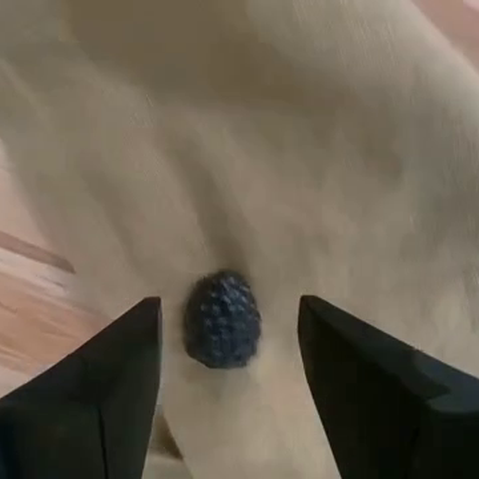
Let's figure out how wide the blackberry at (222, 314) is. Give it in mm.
Approximately 21 mm.
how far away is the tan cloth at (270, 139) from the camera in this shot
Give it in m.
I'd estimate 0.109 m.
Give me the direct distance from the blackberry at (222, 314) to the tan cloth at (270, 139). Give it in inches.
Looks like 1.9 in.
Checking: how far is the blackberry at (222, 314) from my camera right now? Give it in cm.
Estimated at 11.5 cm.
